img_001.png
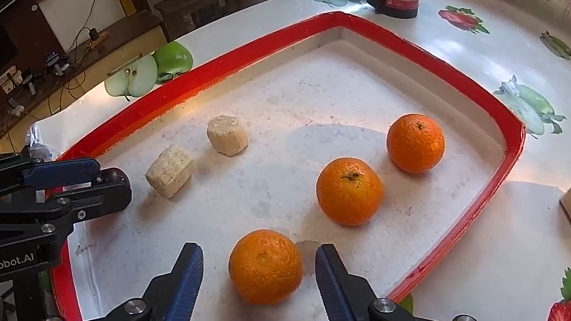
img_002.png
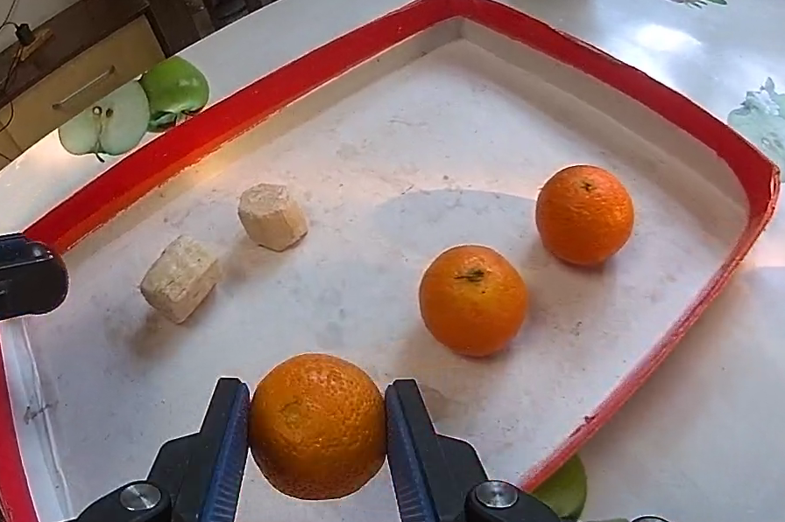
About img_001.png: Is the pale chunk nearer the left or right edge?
left

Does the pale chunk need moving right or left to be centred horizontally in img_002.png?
right

